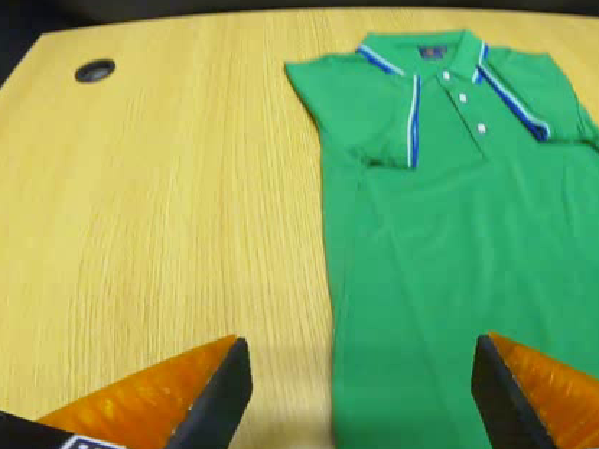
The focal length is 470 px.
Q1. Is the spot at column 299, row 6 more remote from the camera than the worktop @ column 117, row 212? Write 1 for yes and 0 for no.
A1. 1

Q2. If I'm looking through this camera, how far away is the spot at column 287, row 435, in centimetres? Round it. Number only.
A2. 24

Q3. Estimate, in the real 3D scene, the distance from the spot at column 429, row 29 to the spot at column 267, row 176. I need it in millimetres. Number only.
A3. 381

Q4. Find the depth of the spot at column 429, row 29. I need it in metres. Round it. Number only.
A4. 0.57

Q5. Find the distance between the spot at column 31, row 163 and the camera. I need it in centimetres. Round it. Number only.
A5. 39

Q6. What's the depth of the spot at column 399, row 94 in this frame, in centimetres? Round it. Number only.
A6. 45

